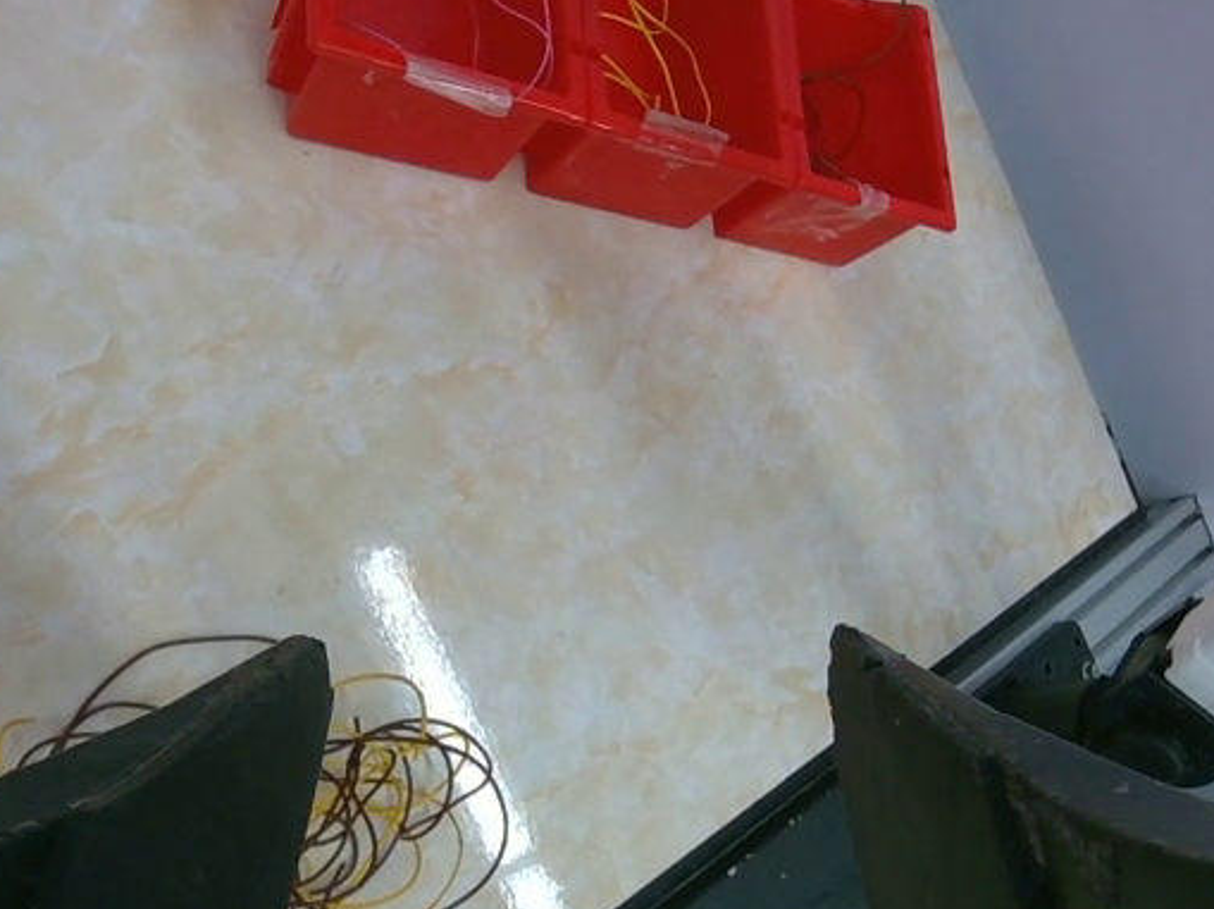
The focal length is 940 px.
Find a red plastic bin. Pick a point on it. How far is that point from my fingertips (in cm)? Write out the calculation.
Where the fingertips would meet: pixel (573, 656), depth ≈ 14.9 cm
Red plastic bin: pixel (399, 63), depth ≈ 35.6 cm
Ahead = object depth − fingertip depth = 35.6 − 14.9 = 20.7 cm
Right of the fingertips ≈ -6.6 cm
Down from the fingertips ≈ -20.1 cm
Distance = √(ahead² + right² + down²) = √(20.7² + (-6.6)² + (-20.1)²) = 29.6 cm
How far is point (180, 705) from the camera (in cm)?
11.0
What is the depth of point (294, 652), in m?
0.13
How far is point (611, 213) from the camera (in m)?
0.50
